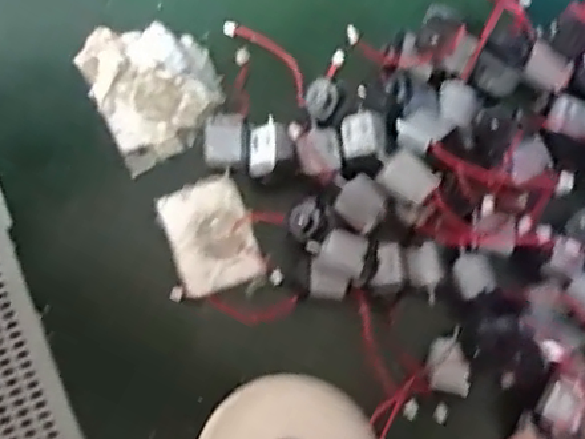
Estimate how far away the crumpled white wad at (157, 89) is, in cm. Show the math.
Edges: (98, 26), (167, 159)
Physical span ~ 6.7 cm
Span in the image = sqrt((167 - 98)**2 + (159 - 26)**2) = 150 px
Focal length ~ 790 px
Depth = focal length * physical span / span in the image = 790 * 6.7 / 150 = 35.3 cm
